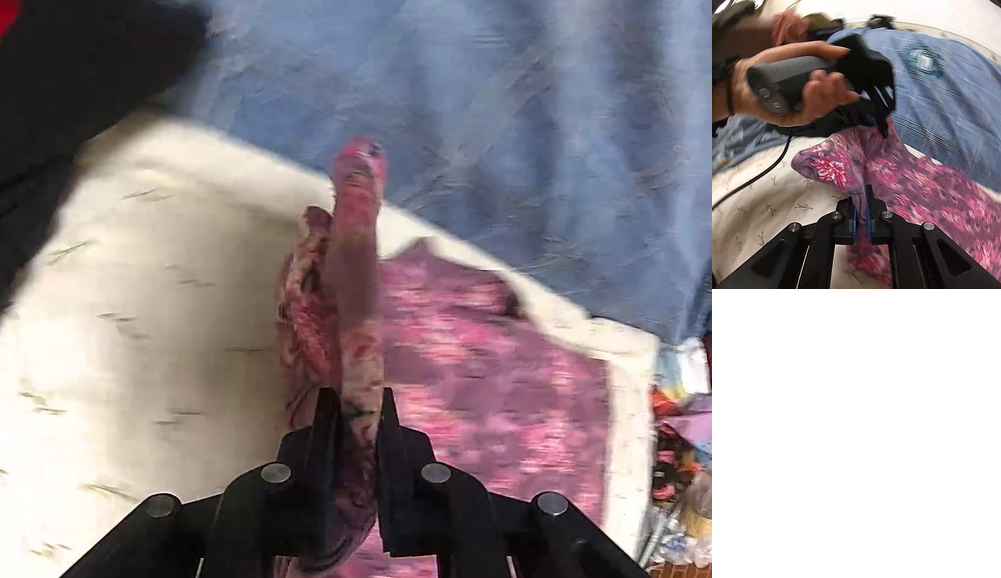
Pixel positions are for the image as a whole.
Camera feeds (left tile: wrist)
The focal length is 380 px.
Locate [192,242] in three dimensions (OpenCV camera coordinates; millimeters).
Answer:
(-83, -24, 179)

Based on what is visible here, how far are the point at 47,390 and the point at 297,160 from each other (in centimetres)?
18.4

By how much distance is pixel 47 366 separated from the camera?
4.67 inches

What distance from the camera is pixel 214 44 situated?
0.15 m

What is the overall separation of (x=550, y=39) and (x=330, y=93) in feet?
0.42

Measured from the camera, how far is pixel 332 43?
16.3 centimetres

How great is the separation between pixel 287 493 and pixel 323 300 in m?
0.07

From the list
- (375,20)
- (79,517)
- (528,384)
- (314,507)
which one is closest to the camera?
(314,507)

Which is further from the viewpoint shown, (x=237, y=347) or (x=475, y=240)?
(x=475, y=240)

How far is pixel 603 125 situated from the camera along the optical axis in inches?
7.81

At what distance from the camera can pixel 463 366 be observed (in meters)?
0.22

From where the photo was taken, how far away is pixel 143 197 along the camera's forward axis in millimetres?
170

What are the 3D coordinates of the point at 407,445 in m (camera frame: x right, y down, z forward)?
(0.013, 0.039, 0.088)

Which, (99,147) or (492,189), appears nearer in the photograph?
(99,147)

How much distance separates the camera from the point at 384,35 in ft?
0.52

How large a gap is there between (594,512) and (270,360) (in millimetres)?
389

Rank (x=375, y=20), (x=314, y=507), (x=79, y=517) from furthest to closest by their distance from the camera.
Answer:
(x=375, y=20) → (x=79, y=517) → (x=314, y=507)

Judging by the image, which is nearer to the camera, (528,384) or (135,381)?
(135,381)

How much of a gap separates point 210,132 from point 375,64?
0.10m

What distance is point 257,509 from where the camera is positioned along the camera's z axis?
62 mm

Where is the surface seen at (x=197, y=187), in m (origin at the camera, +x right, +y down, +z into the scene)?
(-0.087, -0.057, 0.191)

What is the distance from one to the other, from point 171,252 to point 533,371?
25.2 centimetres

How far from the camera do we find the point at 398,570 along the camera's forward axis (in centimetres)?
17.0
